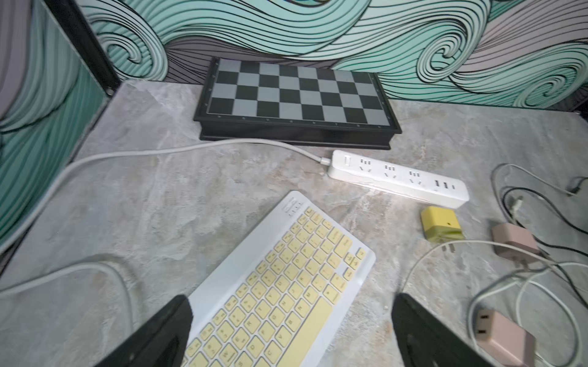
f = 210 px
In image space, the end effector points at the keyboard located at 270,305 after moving down.
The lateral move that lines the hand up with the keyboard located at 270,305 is two centimetres left.
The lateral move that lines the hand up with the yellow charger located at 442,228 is twenty-two centimetres right.
